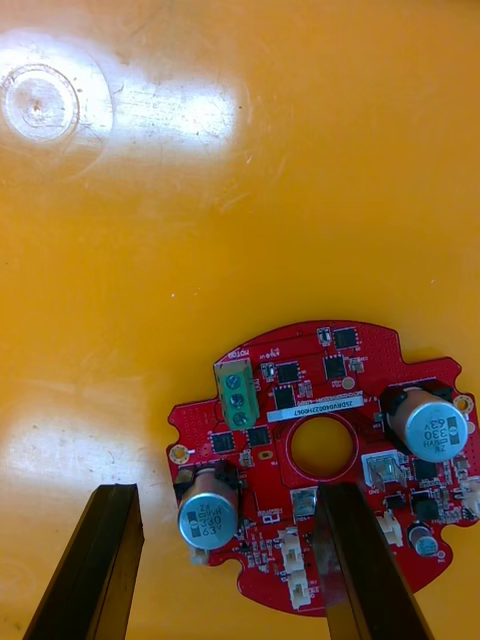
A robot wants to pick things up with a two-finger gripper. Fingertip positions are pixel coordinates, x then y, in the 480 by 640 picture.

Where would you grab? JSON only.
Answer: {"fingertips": [[147, 485], [277, 498]]}

